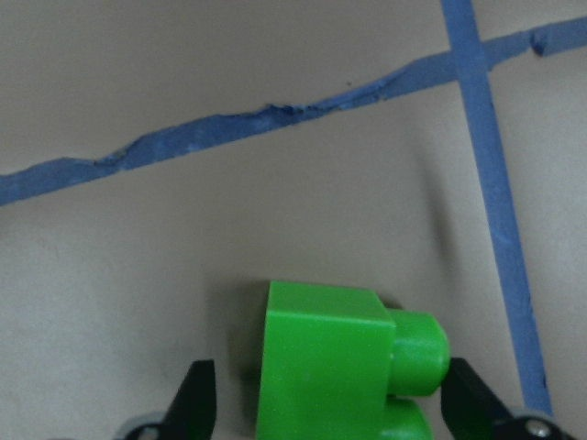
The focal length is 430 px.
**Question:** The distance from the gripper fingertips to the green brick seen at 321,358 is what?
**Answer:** ~40 millimetres

